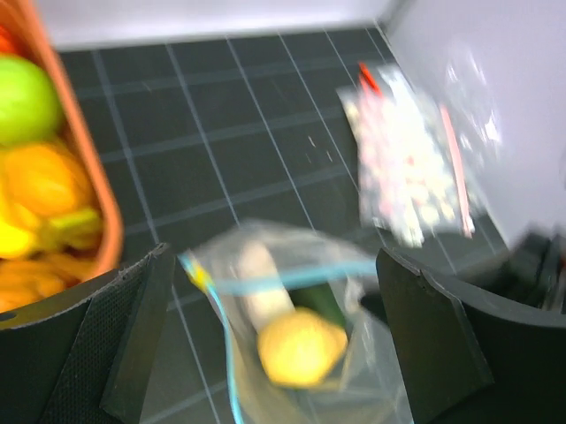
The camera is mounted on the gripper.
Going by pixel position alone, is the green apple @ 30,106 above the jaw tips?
yes
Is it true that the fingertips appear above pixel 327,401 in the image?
yes
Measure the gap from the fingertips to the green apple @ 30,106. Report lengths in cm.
approximately 29.6 cm
